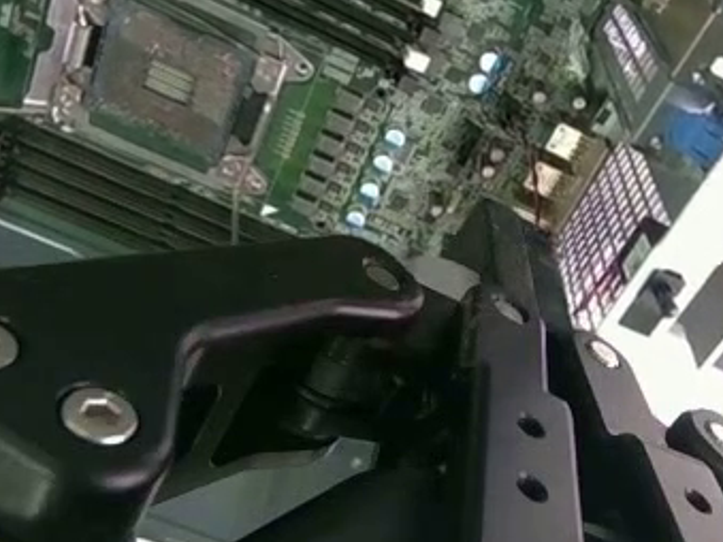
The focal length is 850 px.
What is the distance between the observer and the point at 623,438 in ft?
0.33

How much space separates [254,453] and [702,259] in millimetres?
137

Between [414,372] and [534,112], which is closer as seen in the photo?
[414,372]

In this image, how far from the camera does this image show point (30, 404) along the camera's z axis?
7.1 cm

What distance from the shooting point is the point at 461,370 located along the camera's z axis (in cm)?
10.3

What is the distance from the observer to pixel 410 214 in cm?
37.2

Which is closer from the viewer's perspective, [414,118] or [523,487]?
[523,487]

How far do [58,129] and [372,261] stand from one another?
0.29 meters

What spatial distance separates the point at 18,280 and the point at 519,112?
28.3 centimetres

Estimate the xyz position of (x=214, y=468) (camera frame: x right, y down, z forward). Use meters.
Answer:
(-0.017, 0.023, 0.101)

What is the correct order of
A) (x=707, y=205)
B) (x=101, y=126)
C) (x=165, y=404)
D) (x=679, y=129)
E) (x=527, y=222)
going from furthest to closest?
(x=101, y=126) → (x=679, y=129) → (x=707, y=205) → (x=527, y=222) → (x=165, y=404)

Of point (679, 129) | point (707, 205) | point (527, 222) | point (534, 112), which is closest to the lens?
point (527, 222)

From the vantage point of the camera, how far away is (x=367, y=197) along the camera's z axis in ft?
1.20

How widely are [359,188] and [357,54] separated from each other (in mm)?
59

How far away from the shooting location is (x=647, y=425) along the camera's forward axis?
108mm

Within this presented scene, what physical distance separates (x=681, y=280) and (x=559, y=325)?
0.297 feet

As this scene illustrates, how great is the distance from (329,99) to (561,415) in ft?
0.89

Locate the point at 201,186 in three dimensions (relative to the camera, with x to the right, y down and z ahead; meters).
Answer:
(-0.069, -0.037, 0.378)

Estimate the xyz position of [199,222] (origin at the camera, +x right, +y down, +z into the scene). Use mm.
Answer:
(-71, -21, 385)

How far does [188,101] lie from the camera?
0.36 meters

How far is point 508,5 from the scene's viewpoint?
321 millimetres

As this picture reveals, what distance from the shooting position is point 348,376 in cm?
10.8

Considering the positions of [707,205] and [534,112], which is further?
[534,112]
